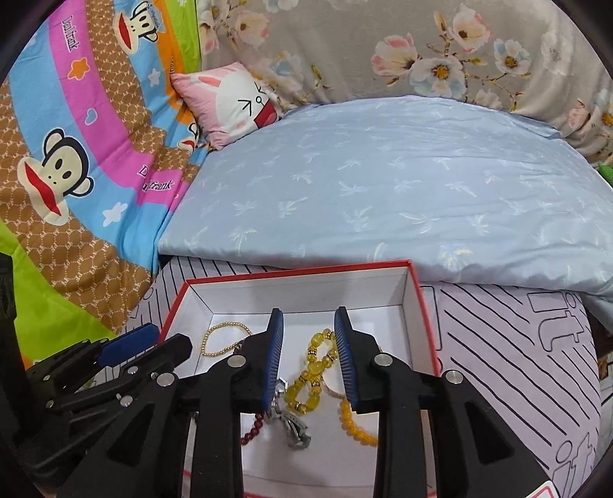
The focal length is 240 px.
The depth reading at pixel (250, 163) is 51.0 cm.
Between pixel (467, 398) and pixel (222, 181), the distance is 52.7 cm.
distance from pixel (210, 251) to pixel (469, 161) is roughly 48.6 cm
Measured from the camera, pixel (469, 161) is 35.3 cm away.
